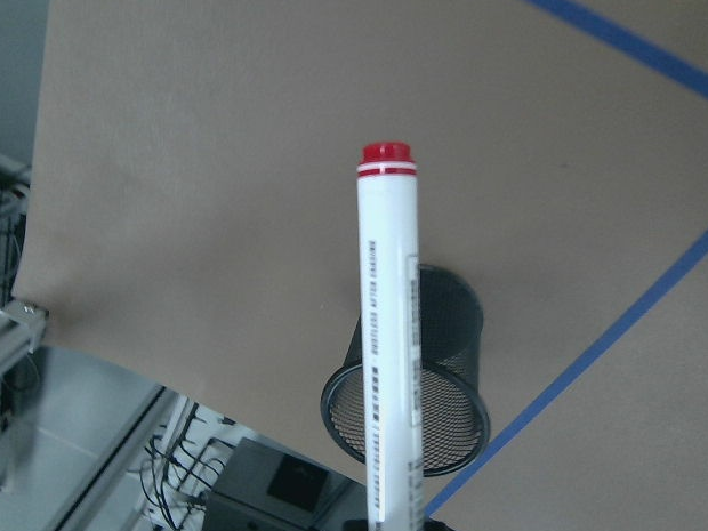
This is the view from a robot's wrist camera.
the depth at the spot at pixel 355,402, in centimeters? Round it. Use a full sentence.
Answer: Along the camera's viewing axis, the spot at pixel 355,402 is 31 centimeters out.
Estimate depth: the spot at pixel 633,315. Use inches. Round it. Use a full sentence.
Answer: The range from the camera to the spot at pixel 633,315 is 13 inches.
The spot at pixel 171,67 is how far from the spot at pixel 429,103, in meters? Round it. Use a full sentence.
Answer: The spot at pixel 171,67 lies at a distance from the spot at pixel 429,103 of about 0.16 meters.
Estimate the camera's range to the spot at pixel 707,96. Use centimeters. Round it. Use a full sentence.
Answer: The spot at pixel 707,96 lies at roughly 26 centimeters from the camera.
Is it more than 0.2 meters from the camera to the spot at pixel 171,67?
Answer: Yep
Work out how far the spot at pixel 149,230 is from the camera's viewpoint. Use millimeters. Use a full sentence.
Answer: The camera sees the spot at pixel 149,230 at a depth of 390 millimeters.
